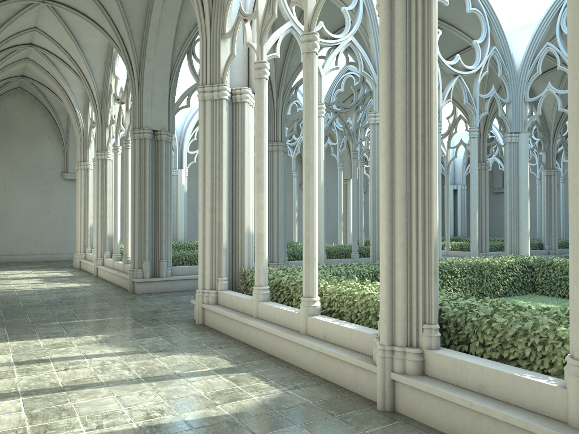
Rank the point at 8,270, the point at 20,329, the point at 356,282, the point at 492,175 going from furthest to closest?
1. the point at 492,175
2. the point at 8,270
3. the point at 20,329
4. the point at 356,282

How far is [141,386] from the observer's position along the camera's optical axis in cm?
525

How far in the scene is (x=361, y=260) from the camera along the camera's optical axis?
1623cm

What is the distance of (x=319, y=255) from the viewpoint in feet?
32.2

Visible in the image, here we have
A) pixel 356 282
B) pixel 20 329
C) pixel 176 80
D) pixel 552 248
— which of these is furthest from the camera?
pixel 552 248

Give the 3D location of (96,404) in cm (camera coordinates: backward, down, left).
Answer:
(-472, 177, 182)

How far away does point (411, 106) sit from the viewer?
460cm

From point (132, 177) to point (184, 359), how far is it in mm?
7273

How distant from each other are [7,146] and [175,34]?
13.7 metres

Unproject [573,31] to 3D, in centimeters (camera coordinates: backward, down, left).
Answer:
(-338, -125, -191)

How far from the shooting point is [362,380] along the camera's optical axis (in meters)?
4.97

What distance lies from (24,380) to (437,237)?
181 inches

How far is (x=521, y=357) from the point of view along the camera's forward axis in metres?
4.25

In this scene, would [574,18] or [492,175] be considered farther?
[492,175]

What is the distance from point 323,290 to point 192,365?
6.14 ft

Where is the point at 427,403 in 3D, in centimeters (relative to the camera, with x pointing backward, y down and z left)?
(-424, 158, -117)

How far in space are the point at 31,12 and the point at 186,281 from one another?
29.2ft

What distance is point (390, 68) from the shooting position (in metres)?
4.64

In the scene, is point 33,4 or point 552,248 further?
point 552,248

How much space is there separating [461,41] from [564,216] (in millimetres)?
13524

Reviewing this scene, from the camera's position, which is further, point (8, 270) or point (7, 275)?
point (8, 270)

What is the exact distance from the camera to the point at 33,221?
22619 millimetres

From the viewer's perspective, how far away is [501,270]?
1108 centimetres
